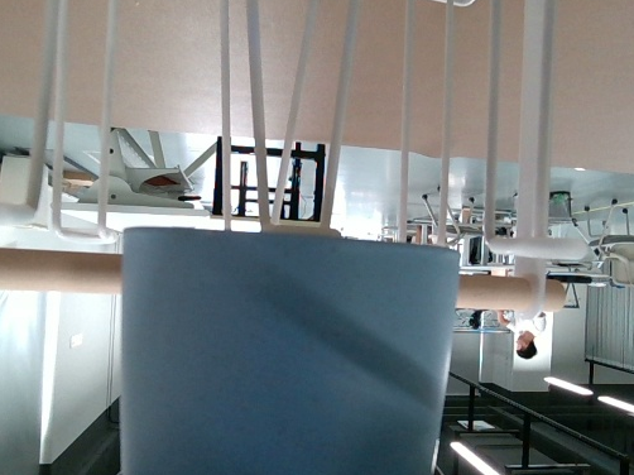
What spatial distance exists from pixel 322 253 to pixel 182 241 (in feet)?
0.08

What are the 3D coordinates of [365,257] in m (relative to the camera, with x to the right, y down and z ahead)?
(0.009, 0.004, 0.087)

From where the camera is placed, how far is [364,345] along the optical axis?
3.47 inches

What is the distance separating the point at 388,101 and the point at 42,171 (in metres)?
0.37

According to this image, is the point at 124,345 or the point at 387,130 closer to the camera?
the point at 124,345

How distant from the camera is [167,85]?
0.45 m

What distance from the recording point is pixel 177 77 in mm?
429

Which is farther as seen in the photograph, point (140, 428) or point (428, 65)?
point (428, 65)

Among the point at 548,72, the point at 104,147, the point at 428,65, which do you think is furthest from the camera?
the point at 428,65

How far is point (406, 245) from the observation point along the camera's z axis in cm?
9.1

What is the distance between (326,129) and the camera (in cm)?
55.7

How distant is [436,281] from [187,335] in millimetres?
49

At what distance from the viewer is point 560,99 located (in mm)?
431

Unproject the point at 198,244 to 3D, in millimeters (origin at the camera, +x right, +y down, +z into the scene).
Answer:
(-21, 1, 86)

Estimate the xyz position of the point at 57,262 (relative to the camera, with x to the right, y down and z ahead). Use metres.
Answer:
(-0.081, 0.008, 0.152)

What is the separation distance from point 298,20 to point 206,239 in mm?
274

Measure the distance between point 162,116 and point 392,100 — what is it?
24.8cm

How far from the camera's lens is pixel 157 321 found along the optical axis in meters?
0.09

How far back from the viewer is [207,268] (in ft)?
0.28

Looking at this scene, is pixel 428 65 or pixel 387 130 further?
pixel 387 130

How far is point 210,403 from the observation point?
86mm

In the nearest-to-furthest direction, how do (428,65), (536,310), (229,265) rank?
(229,265) < (536,310) < (428,65)
